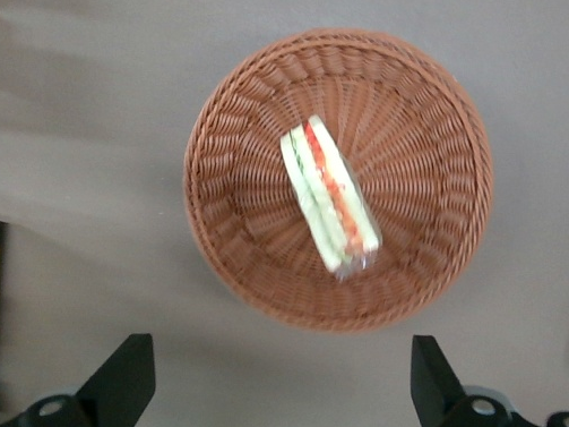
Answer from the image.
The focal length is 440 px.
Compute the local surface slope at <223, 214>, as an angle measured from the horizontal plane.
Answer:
60°
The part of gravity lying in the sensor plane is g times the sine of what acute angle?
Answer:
15°
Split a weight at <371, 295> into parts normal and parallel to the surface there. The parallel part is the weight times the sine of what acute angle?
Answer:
52°
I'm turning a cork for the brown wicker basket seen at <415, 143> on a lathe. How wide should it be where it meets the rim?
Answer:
0.274 metres
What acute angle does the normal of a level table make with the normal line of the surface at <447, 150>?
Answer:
61°
